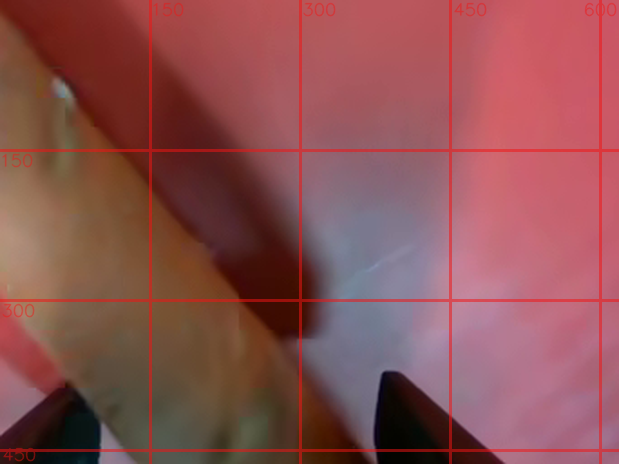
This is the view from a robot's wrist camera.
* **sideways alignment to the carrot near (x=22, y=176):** Left 23 mm
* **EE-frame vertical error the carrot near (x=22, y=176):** Up 46 mm
